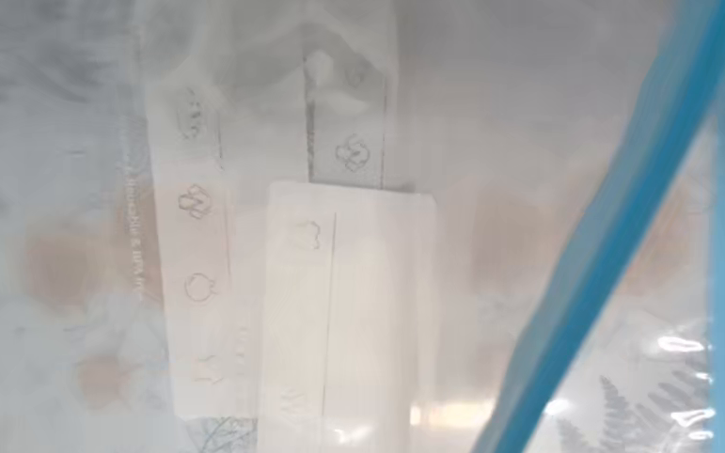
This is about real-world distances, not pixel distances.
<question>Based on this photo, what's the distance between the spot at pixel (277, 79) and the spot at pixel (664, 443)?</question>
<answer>Approximately 165 mm.</answer>
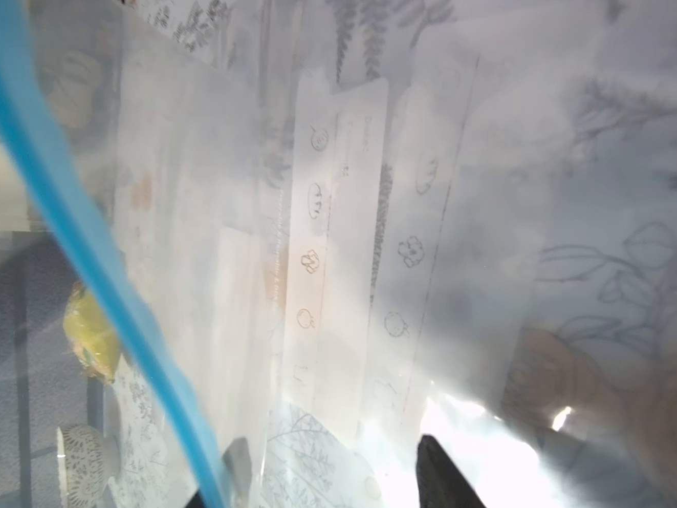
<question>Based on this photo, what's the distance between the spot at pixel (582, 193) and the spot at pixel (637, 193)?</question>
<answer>Approximately 11 mm.</answer>
